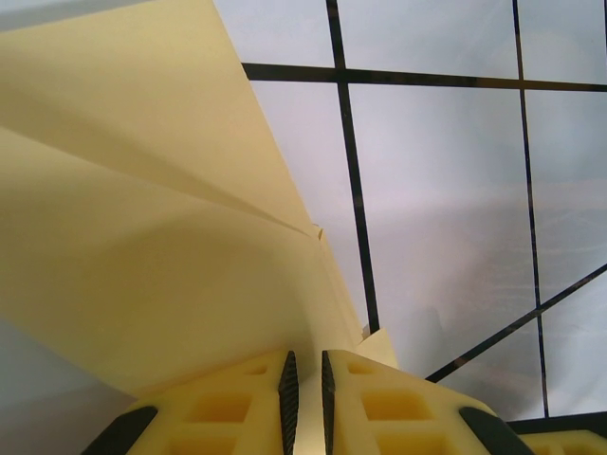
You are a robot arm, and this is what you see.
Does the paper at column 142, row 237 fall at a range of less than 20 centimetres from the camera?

yes

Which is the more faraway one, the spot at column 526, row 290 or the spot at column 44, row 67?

spot at column 526, row 290

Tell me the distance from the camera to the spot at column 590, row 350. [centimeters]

20.3

